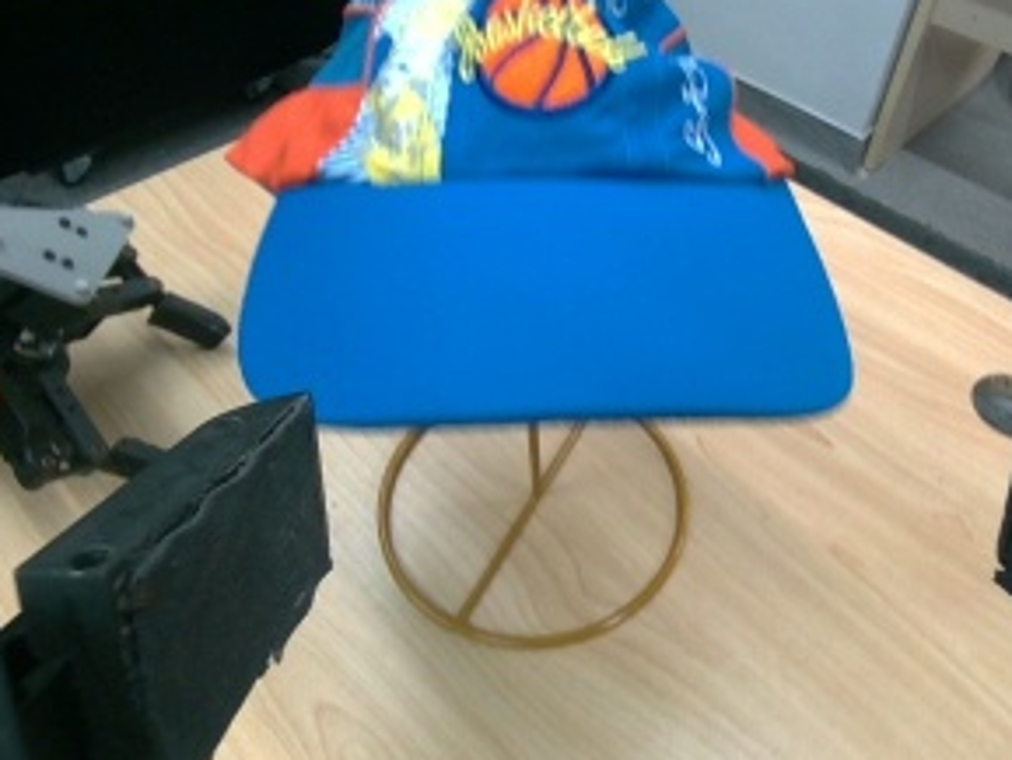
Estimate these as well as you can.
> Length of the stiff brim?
5.4 inches
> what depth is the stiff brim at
6.5 inches
